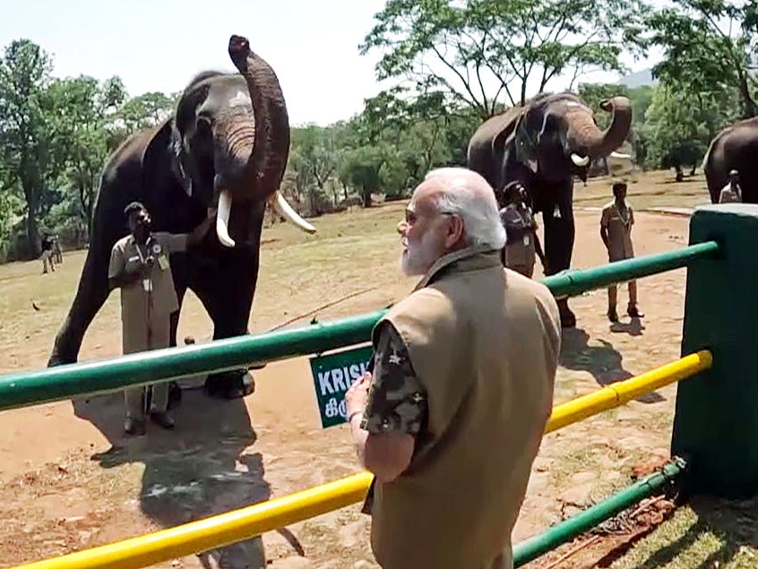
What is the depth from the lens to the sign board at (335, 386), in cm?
265.2
